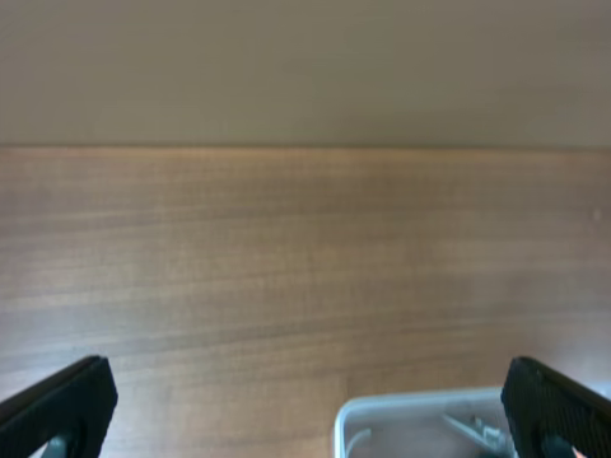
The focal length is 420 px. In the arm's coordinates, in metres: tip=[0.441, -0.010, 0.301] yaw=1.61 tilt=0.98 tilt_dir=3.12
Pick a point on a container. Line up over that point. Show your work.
Container: pixel (390, 426)
Where the gripper would land: (277, 443)
Gap right in the image ≈ 0.104 m
Gap up in the image ≈ 0.016 m
Image right, in the arm's axes = (cos(yaw), sin(yaw)) = (cos(1.61), sin(1.61)) = (-0.039, 0.999)
Image up, in the arm's axes = (-sin(yaw), cos(yaw)) = (-0.999, -0.039)
Move = gap right × image right + gap up × image up = 0.104 × (-0.039, 0.999) + 0.016 × (-0.999, -0.039) = (-0.020, 0.103) m
Target = tip + move = (0.441, -0.010) + (-0.020, 0.103) = (0.421, 0.093) m
Distance to move = √((-0.020)² + 0.103²) = 0.105 m
Lined up before moving (within 0.02 m)? 0.105 ≥ 0.02, so no
